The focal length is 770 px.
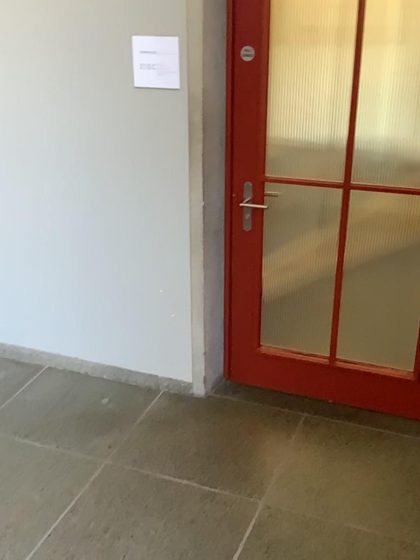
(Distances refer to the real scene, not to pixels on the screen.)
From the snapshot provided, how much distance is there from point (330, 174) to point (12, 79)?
152 cm

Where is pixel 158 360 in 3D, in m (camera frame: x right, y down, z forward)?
(-0.26, 0.41, 3.90)

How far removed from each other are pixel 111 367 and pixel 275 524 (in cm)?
137

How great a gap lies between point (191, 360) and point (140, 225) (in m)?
0.72

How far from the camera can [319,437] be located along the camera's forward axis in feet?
11.7

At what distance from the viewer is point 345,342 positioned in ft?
12.2

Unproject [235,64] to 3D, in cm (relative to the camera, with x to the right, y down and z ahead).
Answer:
(11, -91, 333)

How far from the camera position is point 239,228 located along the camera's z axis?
366cm

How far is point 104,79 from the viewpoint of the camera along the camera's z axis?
11.2 ft

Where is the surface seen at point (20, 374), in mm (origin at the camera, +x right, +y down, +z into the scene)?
(-1007, 503, 4048)

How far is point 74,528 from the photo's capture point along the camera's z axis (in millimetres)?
2996

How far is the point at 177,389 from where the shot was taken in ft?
12.7

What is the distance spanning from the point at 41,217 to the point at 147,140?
0.74 m

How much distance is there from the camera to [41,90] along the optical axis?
11.6ft

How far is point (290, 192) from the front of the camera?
3506 millimetres

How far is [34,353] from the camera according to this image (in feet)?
13.7

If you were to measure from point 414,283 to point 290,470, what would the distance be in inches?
38.8
